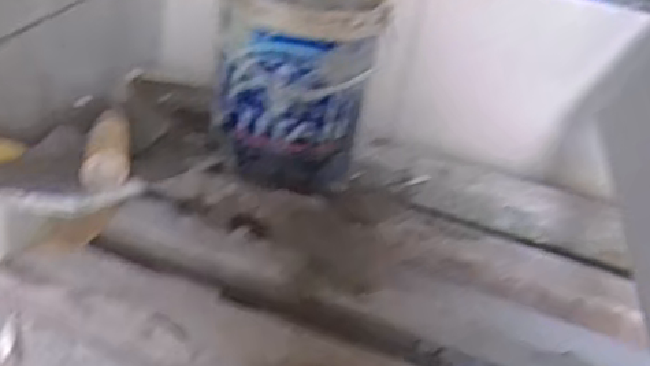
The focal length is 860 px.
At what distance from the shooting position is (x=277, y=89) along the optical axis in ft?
2.81

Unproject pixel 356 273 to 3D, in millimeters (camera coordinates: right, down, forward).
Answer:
(34, 98, 935)

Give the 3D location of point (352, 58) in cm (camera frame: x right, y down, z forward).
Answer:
(2.7, -12.3, 84.9)

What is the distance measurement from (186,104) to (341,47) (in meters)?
0.29

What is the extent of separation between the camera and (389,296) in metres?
0.81

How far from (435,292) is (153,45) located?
603 millimetres

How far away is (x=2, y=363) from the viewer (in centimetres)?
71.4

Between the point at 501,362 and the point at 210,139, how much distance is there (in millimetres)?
395

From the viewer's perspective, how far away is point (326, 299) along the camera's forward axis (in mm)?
784

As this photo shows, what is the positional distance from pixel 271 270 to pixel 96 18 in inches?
17.70

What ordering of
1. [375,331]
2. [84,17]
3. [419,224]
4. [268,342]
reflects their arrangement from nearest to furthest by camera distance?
[268,342] → [375,331] → [419,224] → [84,17]

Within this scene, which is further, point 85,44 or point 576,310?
point 85,44

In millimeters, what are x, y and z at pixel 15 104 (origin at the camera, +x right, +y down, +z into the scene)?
(-345, -87, 945)

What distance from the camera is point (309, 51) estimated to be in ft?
2.75

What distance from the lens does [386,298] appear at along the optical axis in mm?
812

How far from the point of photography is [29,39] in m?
0.93

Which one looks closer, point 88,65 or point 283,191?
point 283,191

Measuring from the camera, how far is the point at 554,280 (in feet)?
2.88

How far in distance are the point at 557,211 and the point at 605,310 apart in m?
0.15

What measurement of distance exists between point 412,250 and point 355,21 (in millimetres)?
239

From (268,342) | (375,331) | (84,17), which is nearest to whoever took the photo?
(268,342)

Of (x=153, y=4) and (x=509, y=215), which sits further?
(x=153, y=4)

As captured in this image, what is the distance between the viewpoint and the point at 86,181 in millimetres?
650
